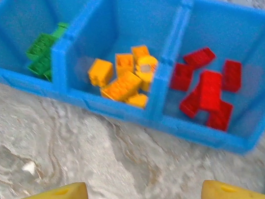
For the fingertips to meet the green bricks at [43, 51], what sideways, vertical and forward/back shift is required in inches? Number only. Positive means left and down and forward. [7.9, -1.1, 13.3]
Do you need to move left to be aligned with the orange-yellow bricks at [125, 74]? yes
How far must the end effector move forward until its tips are level with the orange-yellow bricks at [125, 74] in inches? Number only. 10.7
Still short of the red bricks at [208, 93] after the jaws advance 4in straight ahead? yes
Which way, and how far, should the hand shift sideways to be centered on the red bricks at [208, 93] in inches? Number only. Count left as positive. -4.1
